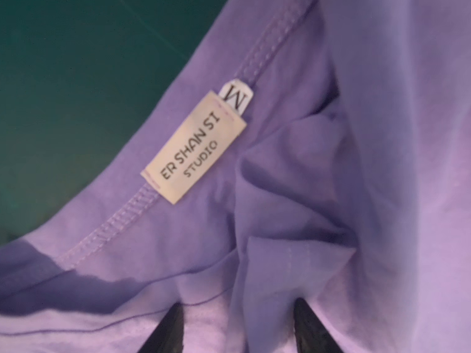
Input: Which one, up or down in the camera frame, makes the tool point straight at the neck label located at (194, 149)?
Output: up
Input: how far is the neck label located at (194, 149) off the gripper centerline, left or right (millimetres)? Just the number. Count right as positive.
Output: -16
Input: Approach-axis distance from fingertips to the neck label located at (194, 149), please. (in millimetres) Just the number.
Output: 12
